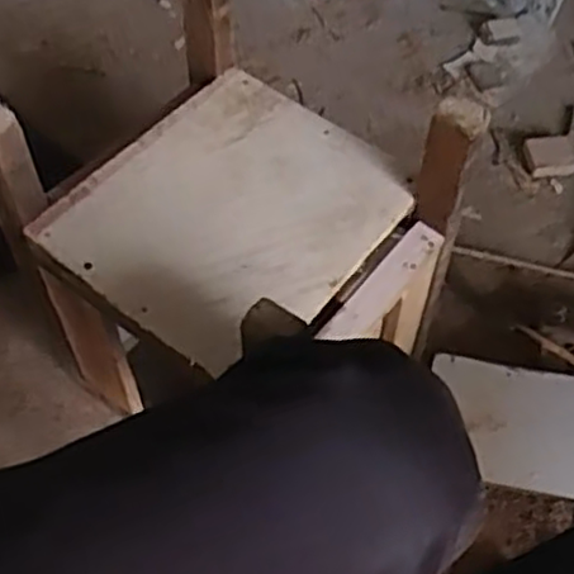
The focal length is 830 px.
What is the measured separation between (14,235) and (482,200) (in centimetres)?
53.0

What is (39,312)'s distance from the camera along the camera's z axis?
0.811 metres

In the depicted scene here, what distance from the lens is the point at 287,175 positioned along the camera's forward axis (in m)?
0.615

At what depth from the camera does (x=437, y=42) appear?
1.027m

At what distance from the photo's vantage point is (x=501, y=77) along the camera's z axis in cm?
101.9

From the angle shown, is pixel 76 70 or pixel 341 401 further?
pixel 76 70

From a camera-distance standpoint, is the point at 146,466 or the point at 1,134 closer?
the point at 146,466

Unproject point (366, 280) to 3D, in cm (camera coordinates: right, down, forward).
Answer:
(5.6, -0.3, 58.0)

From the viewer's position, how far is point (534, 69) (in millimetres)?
1024

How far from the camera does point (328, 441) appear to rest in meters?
0.346

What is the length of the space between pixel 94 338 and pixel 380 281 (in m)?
0.223

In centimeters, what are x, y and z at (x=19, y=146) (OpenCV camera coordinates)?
(-16.5, -8.6, 53.3)

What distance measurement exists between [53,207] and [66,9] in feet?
1.947

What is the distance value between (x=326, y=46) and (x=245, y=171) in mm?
472

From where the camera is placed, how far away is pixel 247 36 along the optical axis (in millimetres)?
1048

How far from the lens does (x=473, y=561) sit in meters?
0.740

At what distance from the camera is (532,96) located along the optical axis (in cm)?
100.3

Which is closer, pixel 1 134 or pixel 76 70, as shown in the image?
pixel 1 134

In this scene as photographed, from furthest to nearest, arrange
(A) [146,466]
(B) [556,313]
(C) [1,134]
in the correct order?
1. (B) [556,313]
2. (C) [1,134]
3. (A) [146,466]

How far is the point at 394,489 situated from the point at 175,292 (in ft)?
0.832

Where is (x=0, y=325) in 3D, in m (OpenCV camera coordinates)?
(-0.272, 0.038, 0.809)

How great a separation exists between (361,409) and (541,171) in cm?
66.9

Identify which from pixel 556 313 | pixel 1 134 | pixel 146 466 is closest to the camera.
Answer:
pixel 146 466
